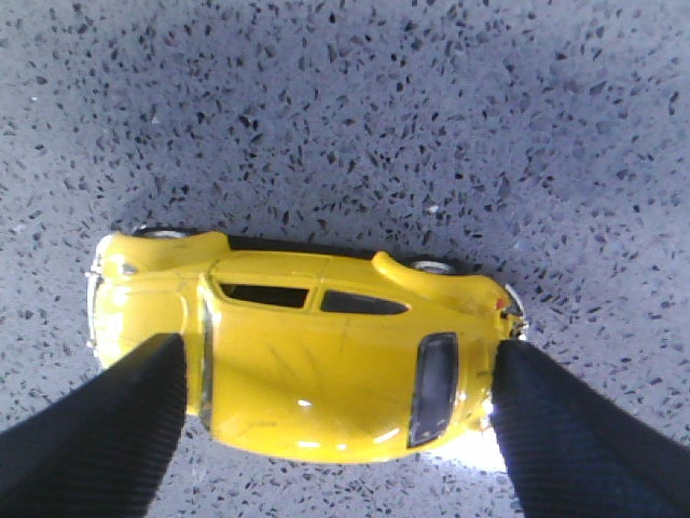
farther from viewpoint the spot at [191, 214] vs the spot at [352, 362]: The spot at [191, 214].
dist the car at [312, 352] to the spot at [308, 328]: 5 millimetres.
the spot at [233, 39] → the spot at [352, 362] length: 85 millimetres.
